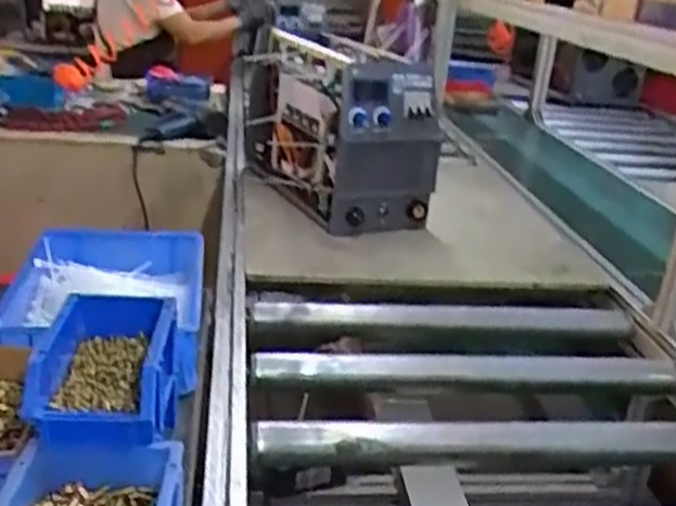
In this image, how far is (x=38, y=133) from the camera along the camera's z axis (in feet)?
5.570

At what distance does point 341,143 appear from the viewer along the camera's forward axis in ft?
4.206

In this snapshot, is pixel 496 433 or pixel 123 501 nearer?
pixel 123 501

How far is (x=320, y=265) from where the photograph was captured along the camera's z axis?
4.176 ft

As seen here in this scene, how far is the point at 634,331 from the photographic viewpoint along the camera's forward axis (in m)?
1.182

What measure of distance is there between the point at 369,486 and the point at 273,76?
85.6 cm

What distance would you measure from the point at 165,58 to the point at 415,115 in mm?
1349

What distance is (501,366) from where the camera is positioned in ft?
3.340

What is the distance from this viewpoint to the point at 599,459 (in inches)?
35.56

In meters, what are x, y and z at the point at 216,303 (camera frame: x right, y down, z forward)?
(-0.165, 0.069, 1.030)

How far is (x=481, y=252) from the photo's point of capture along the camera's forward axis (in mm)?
1265

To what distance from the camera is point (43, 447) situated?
0.591m

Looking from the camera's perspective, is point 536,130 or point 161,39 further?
point 536,130

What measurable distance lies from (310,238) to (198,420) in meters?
0.548

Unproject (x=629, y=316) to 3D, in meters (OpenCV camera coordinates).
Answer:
(0.447, 0.097, 1.160)

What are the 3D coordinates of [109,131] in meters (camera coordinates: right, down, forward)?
(-0.526, -0.278, 1.740)

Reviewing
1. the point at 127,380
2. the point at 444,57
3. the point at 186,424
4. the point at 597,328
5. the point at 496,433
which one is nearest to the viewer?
the point at 127,380

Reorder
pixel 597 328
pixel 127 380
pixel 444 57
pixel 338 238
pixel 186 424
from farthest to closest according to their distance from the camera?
pixel 444 57
pixel 338 238
pixel 597 328
pixel 186 424
pixel 127 380

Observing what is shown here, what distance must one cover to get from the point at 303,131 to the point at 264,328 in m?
0.564

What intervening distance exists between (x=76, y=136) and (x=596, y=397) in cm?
117.7

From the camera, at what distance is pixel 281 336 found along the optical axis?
1.093m

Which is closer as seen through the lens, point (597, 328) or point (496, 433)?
point (496, 433)

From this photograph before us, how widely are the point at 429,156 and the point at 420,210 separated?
9.8cm
